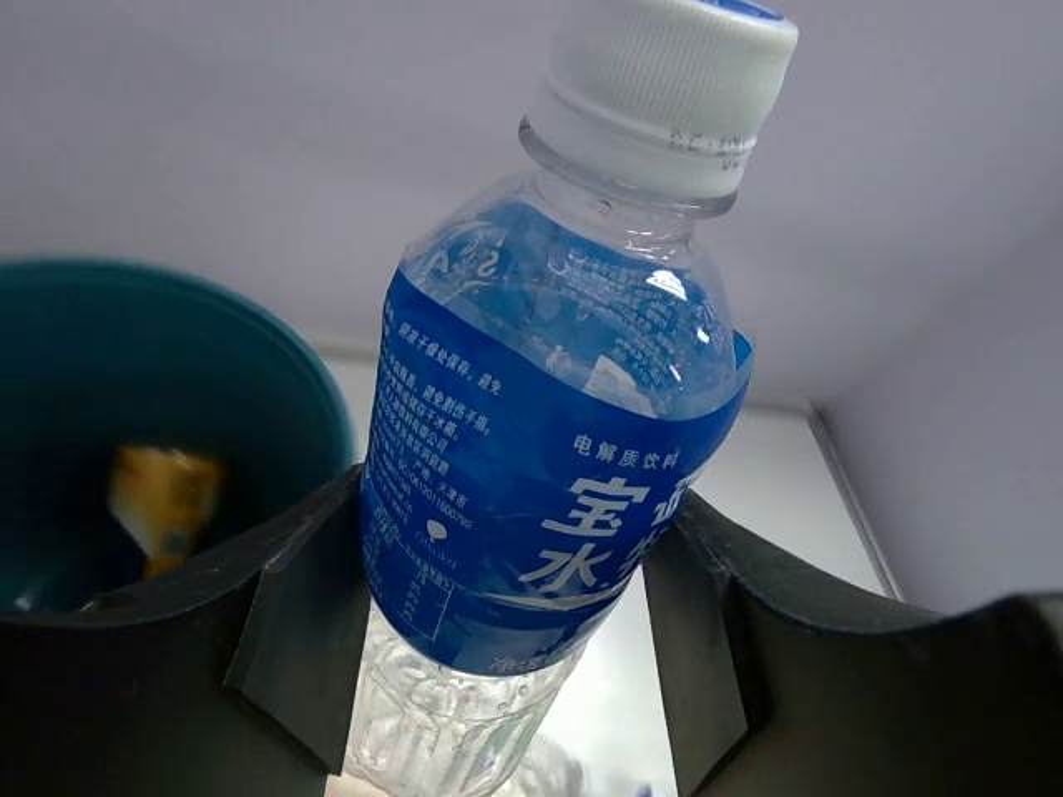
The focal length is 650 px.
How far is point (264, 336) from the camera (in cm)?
36.7
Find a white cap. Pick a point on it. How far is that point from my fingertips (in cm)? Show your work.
Where the fingertips would meet: at (510, 478), depth ≈ 14.9 cm
White cap: at (658, 92), depth ≈ 7.9 cm
Ahead = object depth - fingertip depth = 7.9 - 14.9 = -7.0 cm
Right of the fingertips ≈ 2.1 cm
Down from the fingertips ≈ -5.5 cm
Straight-line distance = √(ahead² + right² + down²) = √((-7.0)² + 2.1² + (-5.5)²) = 9.1 cm
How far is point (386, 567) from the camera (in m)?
0.11
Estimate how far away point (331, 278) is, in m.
0.65
